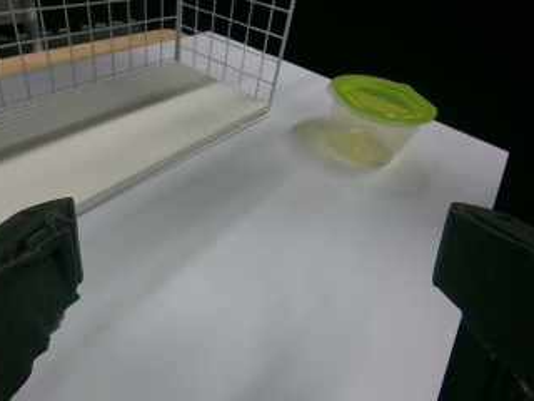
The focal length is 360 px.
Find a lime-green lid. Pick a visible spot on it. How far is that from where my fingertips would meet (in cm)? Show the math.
Where the fingertips would meet: pixel (254, 225), depth: about 11.4 cm
Lime-green lid: pixel (381, 99), depth: about 39.6 cm
Forward = object depth - fingertip depth = 39.6 - 11.4 = 28.2 cm
Right of the fingertips: about 16.3 cm
Down from the fingertips: about -11.9 cm
Straight-line distance = sqrt(forward^2 + right^2 + down^2) = sqrt(28.2^2 + 16.3^2 + (-11.9)^2) = 34.7 cm
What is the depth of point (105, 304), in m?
0.218
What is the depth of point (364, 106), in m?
0.364
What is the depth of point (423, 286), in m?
0.265
